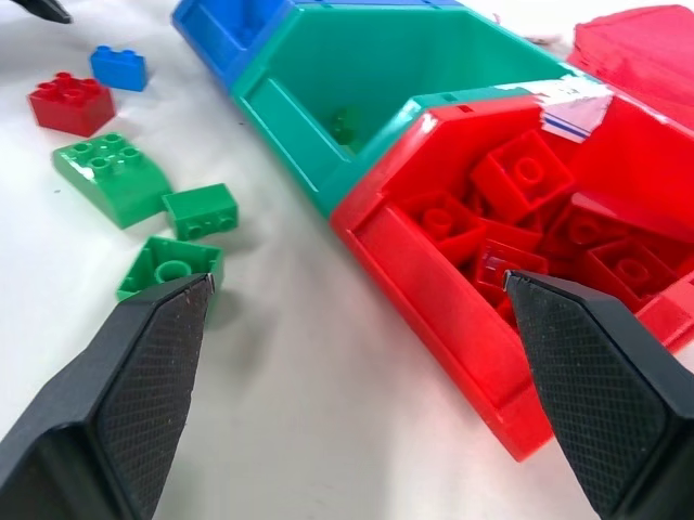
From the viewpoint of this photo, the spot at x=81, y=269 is 0.18 m away.
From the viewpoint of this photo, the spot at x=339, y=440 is 0.15 m away.
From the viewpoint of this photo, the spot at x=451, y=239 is 0.18 m away.
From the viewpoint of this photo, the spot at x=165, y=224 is 0.21 m away.
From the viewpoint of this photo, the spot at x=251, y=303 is 0.19 m away.
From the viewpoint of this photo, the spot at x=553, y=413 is 0.08 m away.
